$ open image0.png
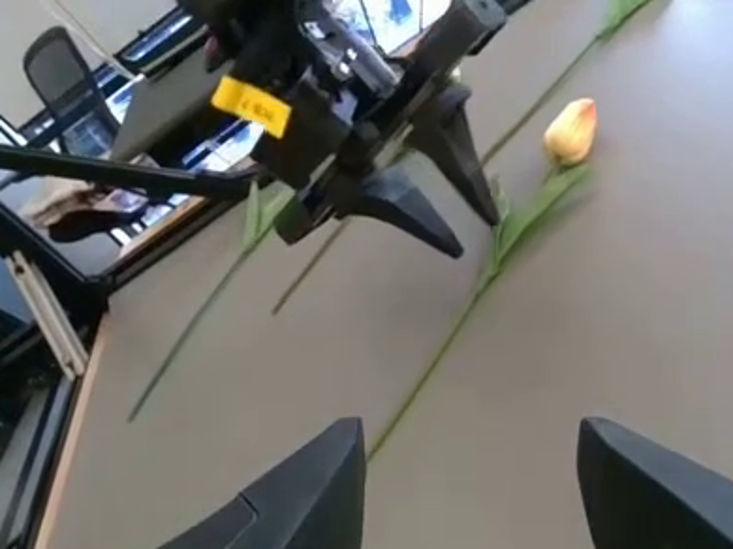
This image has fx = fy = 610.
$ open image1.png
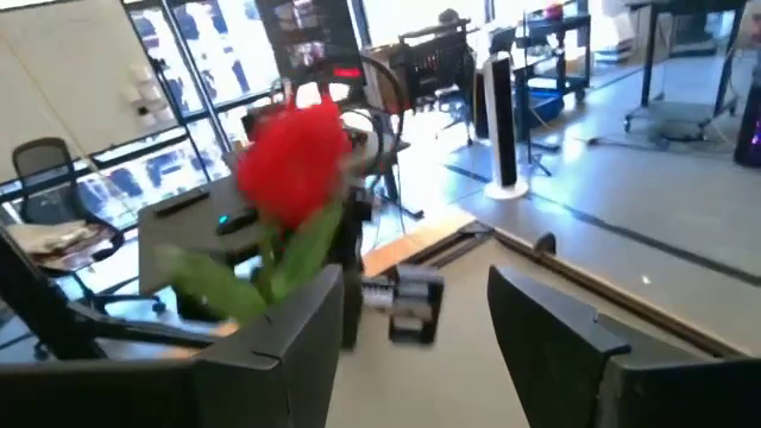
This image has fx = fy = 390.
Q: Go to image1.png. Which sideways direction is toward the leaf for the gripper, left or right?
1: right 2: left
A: 2: left
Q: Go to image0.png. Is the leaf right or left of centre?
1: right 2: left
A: 1: right
